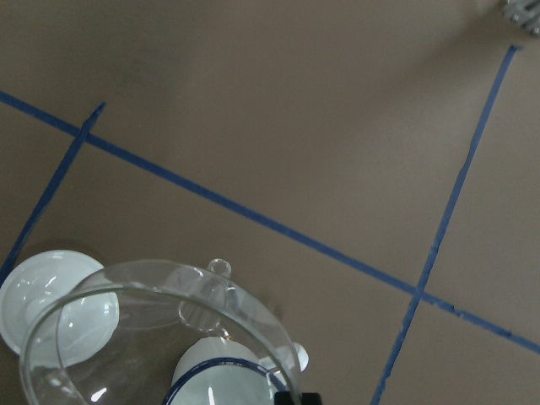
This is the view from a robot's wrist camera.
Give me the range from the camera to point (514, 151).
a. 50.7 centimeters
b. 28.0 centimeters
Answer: a.
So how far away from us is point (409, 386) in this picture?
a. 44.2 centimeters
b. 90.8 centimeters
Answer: a.
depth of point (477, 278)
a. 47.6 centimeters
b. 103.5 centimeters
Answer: a.
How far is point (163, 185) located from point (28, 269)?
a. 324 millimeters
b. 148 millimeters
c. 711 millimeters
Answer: b.
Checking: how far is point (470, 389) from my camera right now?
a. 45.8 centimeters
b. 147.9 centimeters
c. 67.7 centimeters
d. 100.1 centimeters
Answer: a.
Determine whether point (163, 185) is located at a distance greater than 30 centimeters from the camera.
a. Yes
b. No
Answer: a.
